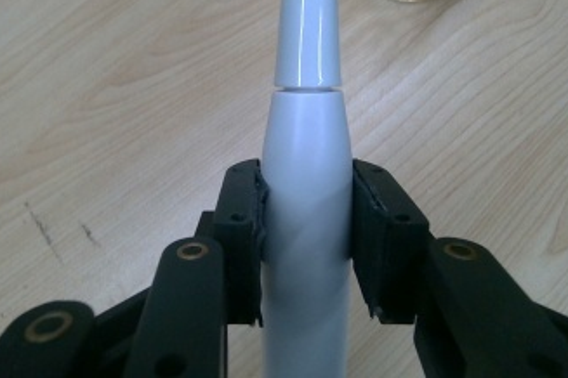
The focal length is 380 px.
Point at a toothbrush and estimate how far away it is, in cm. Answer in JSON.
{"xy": [308, 156], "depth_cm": 8.8}
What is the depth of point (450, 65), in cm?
21.9
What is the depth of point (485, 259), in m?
0.07
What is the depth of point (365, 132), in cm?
21.4
